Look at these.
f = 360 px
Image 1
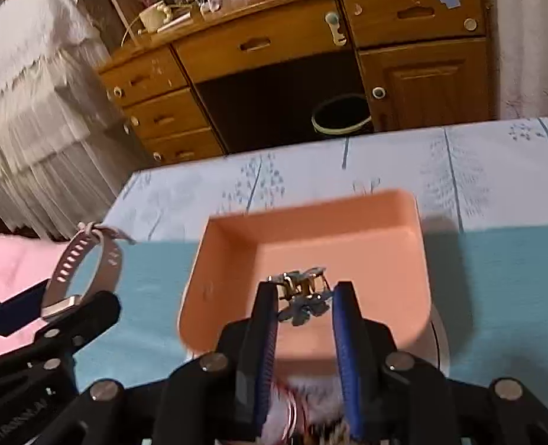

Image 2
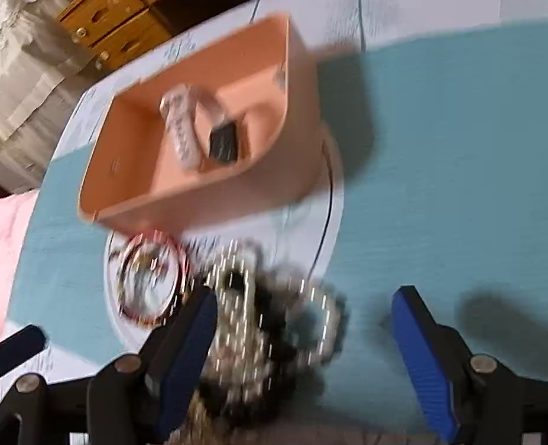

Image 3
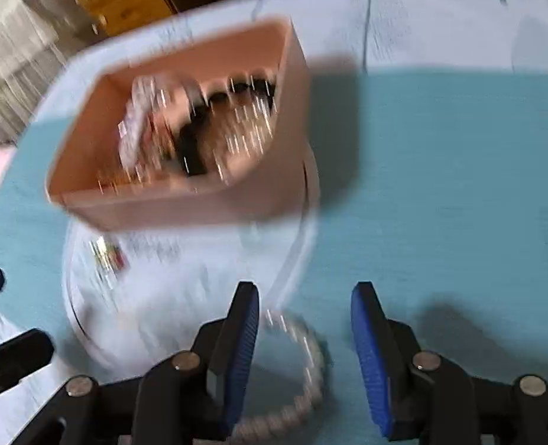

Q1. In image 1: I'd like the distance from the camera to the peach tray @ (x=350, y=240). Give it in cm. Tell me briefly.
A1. The peach tray @ (x=350, y=240) sits 30.2 cm from the camera.

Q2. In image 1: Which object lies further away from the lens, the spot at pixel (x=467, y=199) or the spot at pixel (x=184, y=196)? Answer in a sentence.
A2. Of the spot at pixel (x=467, y=199) and the spot at pixel (x=184, y=196), the more distant from the viewpoint is the spot at pixel (x=184, y=196).

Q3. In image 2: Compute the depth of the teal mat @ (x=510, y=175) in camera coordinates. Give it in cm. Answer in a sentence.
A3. As far as I can tell, the teal mat @ (x=510, y=175) is 14.4 cm from the camera.

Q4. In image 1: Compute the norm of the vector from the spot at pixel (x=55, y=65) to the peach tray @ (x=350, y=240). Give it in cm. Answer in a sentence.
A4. The distance of the spot at pixel (x=55, y=65) from the peach tray @ (x=350, y=240) is about 127.6 cm.

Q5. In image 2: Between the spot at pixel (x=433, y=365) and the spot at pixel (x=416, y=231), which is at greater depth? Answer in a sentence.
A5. Given the spot at pixel (x=433, y=365) and the spot at pixel (x=416, y=231), the farther one from the lens is the spot at pixel (x=416, y=231).

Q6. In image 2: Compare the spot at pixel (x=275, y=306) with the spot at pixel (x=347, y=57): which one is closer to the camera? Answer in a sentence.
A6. Between the spot at pixel (x=275, y=306) and the spot at pixel (x=347, y=57), the one closer to the camera is the spot at pixel (x=275, y=306).

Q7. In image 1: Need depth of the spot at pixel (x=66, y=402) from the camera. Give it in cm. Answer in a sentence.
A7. The estimated depth of the spot at pixel (x=66, y=402) from the camera is 10.7 cm.

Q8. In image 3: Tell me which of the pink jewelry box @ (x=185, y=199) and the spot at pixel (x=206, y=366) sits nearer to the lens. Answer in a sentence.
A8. Between the pink jewelry box @ (x=185, y=199) and the spot at pixel (x=206, y=366), the one more in the foreground is the spot at pixel (x=206, y=366).

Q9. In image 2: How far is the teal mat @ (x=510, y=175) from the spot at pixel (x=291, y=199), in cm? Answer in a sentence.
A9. Between the teal mat @ (x=510, y=175) and the spot at pixel (x=291, y=199), the distance is 11.6 cm.

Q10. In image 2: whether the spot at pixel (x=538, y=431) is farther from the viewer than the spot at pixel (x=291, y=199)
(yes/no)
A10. no

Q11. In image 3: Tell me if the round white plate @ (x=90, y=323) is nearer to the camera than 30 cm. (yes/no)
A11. yes

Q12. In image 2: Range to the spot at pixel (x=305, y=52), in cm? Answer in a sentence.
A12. The camera depth at the spot at pixel (x=305, y=52) is 22.0 cm.

